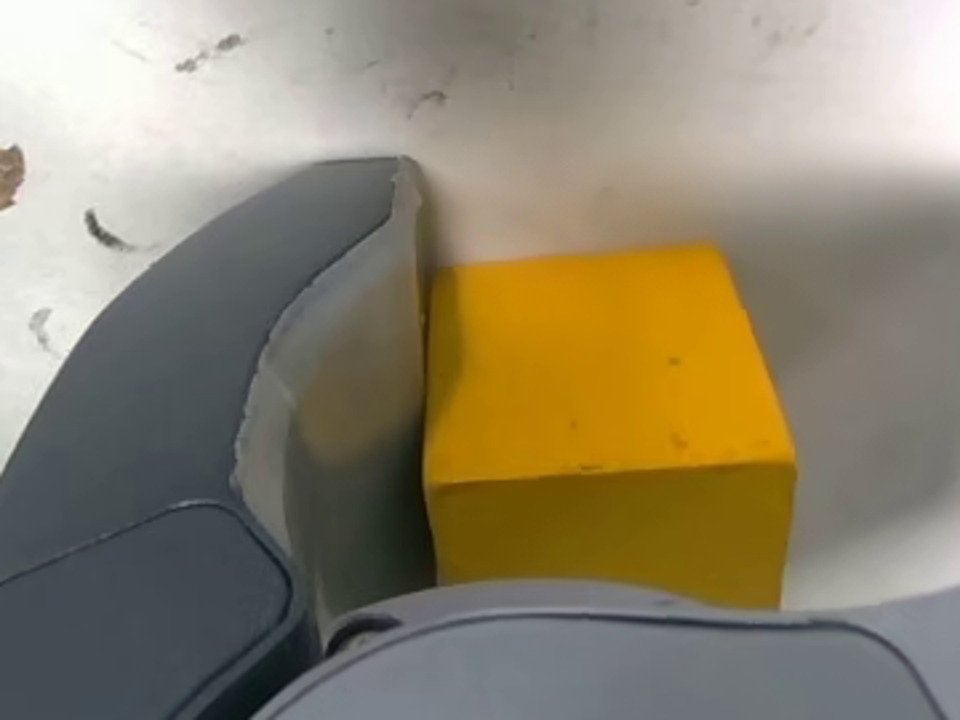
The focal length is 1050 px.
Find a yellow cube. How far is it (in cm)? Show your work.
Pixel: (606, 385)
Edges: (428, 426), (788, 426)
Apparent size = 788 - 428 = 360 px
True size ≈ 3.9 cm
Depth = focal length × true size / apparent size = 1050 × 3.9 / 360 = 11.4 cm
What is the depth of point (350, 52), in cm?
12.7
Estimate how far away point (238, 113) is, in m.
0.13
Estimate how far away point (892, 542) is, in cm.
17.3
